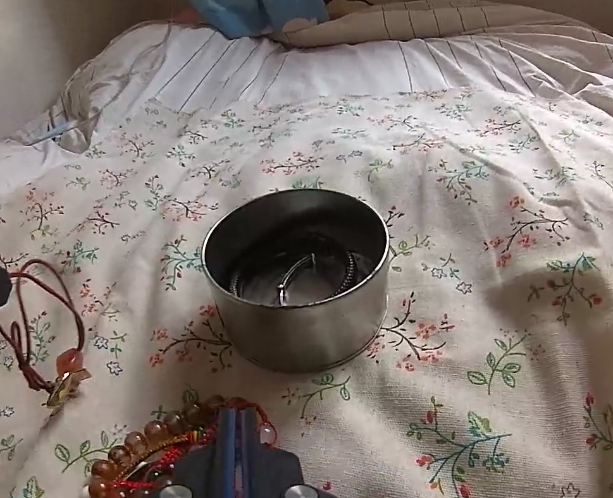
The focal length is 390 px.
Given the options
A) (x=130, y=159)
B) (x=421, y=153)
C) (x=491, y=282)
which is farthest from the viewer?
(x=130, y=159)

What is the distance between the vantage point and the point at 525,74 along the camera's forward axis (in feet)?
1.66

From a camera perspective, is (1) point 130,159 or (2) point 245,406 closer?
(2) point 245,406

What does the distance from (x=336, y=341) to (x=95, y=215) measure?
28.1 cm

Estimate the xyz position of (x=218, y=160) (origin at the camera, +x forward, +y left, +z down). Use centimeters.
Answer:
(42.8, 9.6, -10.3)

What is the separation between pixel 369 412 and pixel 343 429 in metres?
0.02

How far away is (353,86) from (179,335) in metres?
0.49

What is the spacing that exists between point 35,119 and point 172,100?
34.9 cm

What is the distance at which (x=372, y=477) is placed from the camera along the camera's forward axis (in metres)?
0.14

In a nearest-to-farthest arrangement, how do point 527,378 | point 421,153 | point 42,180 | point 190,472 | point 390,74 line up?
point 190,472 → point 527,378 → point 421,153 → point 42,180 → point 390,74

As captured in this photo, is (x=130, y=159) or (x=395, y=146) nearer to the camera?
(x=395, y=146)

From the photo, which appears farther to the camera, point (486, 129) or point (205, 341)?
point (486, 129)

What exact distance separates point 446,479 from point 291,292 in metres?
0.14

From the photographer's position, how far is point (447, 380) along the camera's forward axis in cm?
16.8

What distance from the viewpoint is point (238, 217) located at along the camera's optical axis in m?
0.23

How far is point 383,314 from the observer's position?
0.21 m

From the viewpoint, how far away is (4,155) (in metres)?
0.46

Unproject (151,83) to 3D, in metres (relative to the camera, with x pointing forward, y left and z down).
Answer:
(0.626, 0.262, -0.314)

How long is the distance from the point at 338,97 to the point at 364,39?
34.5 centimetres

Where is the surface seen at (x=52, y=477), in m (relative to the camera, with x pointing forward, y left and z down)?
(0.133, 0.120, 0.107)

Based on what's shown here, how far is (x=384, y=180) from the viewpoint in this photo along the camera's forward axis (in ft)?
0.98

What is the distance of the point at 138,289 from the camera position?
25.4 centimetres

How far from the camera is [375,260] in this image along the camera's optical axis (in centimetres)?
20.1
